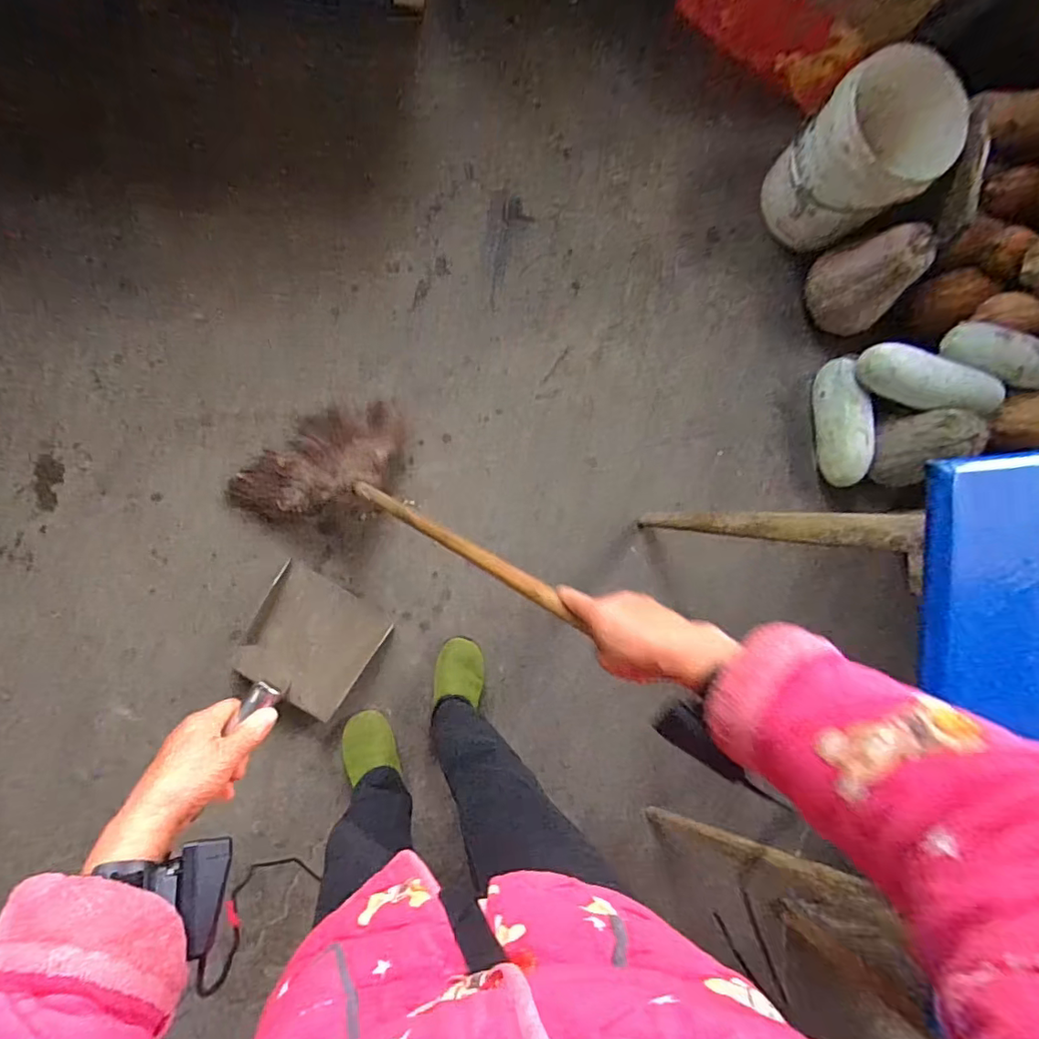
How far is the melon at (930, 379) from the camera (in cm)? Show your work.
Edge pixels: (857, 358), (1000, 408)
True size ≈ 34.5 cm
Size in the image = √((1000 − 857)² + (408 − 358)²) = 151 px
Focal length ≈ 560 px
Depth = focal length × true size / size in the image = 560 × 34.5 / 151 = 127.9 cm
